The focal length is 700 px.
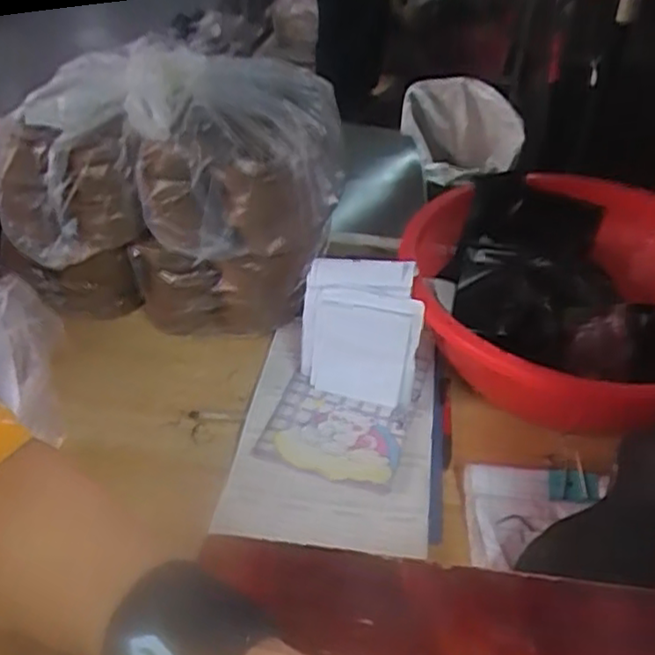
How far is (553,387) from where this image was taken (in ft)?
2.151

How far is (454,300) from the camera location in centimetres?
83.6

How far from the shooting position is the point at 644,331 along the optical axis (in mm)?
811

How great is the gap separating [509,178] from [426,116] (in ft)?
3.950

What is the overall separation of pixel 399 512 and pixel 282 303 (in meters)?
0.305

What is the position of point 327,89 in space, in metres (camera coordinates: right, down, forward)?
(0.000, -0.305, 0.894)

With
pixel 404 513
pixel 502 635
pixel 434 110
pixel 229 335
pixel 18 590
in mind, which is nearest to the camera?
pixel 18 590

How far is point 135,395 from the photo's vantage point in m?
0.802

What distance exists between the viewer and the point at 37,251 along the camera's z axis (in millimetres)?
826

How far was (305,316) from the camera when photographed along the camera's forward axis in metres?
0.764

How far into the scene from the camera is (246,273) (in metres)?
0.804

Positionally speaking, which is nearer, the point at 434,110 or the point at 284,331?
the point at 284,331

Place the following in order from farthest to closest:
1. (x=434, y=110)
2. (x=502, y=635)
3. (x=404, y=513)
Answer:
(x=434, y=110)
(x=404, y=513)
(x=502, y=635)

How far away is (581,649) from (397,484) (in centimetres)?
34.3

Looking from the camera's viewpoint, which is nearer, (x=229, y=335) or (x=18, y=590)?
(x=18, y=590)

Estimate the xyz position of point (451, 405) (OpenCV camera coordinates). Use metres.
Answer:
(0.140, 0.088, 0.781)

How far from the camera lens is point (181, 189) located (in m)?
0.760

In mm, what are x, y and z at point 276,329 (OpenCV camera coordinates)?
(-63, 2, 858)

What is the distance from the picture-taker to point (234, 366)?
2.679ft

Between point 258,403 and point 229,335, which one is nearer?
point 258,403

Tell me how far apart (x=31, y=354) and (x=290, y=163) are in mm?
340

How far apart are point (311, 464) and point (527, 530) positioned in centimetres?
21.9

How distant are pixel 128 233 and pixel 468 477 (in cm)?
47.0
